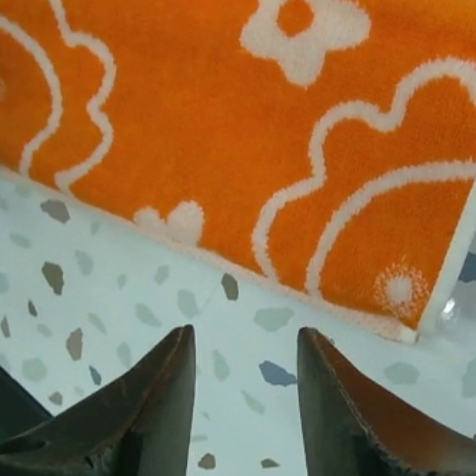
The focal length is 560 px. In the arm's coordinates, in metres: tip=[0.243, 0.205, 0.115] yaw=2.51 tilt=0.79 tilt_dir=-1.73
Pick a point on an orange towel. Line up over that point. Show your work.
Orange towel: pixel (300, 117)
Where the gripper would land: (333, 282)
Offset right in the picture ≈ -0.018 m
Offset up in the picture ≈ 0.064 m
Picture right, in the arm's axes = (cos(yaw), sin(yaw)) = (cos(2.51), sin(2.51)) = (-0.807, 0.590)
Picture up, in the arm's axes = (-sin(yaw), cos(yaw)) = (-0.590, -0.807)
Move = offset right × picture right + offset up × picture up = -0.018 × (-0.807, 0.590) + 0.064 × (-0.590, -0.807) = (-0.023, -0.062) m
New position = tip + move = (0.243, 0.205) + (-0.023, -0.062) = (0.220, 0.143) m
Distance to move = √((-0.023)² + (-0.062)²) = 0.066 m
Lined up already (within 0.02 m)? 0.066 ≥ 0.02, so no
